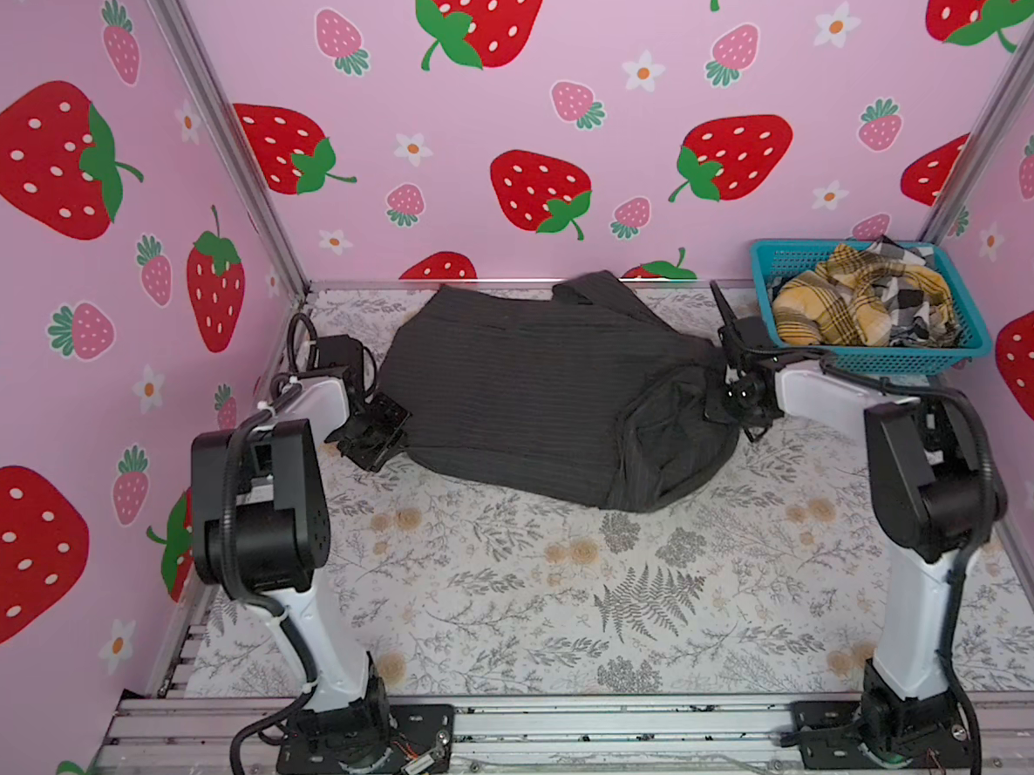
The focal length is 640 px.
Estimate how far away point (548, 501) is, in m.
0.952
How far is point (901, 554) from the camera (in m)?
0.588
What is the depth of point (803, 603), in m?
0.856
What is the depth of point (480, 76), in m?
0.951
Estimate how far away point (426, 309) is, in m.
1.198
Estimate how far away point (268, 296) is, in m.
1.180
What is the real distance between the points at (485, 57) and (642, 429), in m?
0.608
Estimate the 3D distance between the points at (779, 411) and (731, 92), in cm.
51.3
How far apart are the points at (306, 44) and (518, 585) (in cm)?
82.4
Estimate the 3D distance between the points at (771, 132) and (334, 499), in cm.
89.7
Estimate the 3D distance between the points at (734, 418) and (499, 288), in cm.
52.6
